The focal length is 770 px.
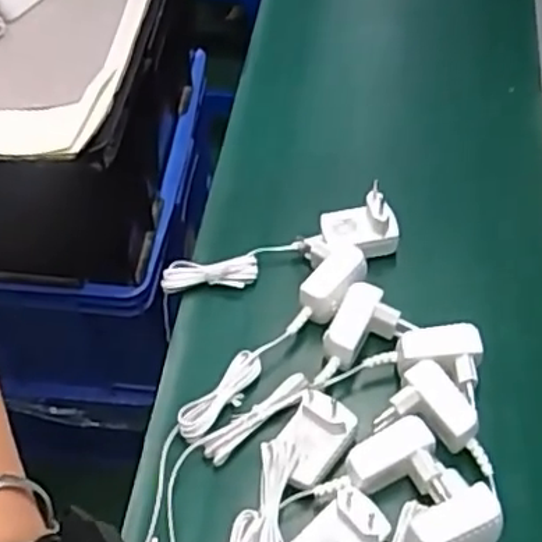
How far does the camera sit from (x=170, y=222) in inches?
38.27

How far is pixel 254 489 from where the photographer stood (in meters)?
0.542

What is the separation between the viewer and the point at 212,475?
0.547 metres

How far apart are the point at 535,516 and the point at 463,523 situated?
0.273 feet

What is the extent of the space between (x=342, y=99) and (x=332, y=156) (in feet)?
0.232

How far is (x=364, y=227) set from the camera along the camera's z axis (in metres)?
0.640

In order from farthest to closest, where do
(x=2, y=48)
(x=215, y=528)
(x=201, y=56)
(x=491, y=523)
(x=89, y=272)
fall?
1. (x=201, y=56)
2. (x=89, y=272)
3. (x=2, y=48)
4. (x=215, y=528)
5. (x=491, y=523)

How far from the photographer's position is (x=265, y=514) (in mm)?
499

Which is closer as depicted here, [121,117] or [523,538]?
[523,538]

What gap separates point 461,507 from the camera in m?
0.483

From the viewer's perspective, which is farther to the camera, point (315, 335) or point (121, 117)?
point (121, 117)

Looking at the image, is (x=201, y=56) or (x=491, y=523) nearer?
(x=491, y=523)

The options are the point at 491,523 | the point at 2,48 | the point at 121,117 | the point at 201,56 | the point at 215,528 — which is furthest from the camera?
the point at 201,56

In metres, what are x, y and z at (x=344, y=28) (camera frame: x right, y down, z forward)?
(0.091, -0.298, 0.931)

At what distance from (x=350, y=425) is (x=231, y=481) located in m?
0.091

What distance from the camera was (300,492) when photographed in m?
0.517

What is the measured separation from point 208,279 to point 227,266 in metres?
0.019

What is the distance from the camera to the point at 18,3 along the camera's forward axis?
799 mm

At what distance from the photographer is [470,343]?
54.9 centimetres

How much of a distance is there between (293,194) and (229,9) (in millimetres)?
1433

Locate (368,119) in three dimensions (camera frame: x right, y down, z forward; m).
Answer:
(0.112, -0.175, 0.877)

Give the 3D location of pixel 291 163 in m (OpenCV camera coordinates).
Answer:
(0.025, -0.128, 0.916)

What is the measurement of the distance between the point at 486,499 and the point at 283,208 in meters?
0.509
